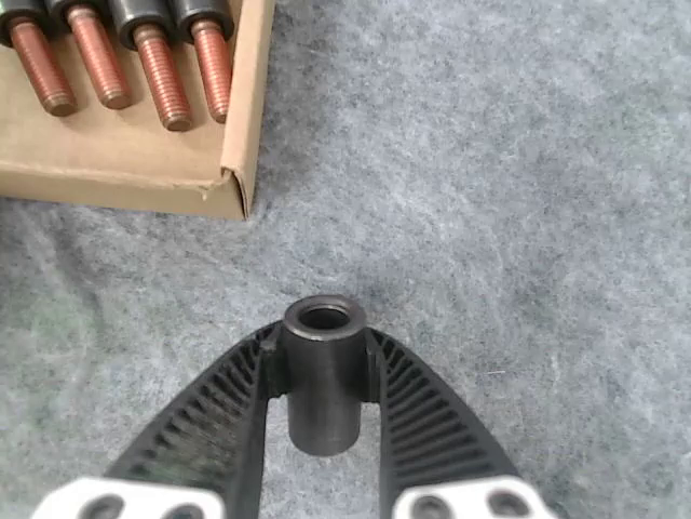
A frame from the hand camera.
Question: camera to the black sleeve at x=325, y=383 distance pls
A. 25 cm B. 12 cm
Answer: B. 12 cm

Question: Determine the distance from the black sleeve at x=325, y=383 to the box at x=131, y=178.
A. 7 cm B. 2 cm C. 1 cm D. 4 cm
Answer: A. 7 cm

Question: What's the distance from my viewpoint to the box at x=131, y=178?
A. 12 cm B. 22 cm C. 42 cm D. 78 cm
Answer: A. 12 cm

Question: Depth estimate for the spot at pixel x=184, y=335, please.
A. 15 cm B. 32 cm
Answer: A. 15 cm

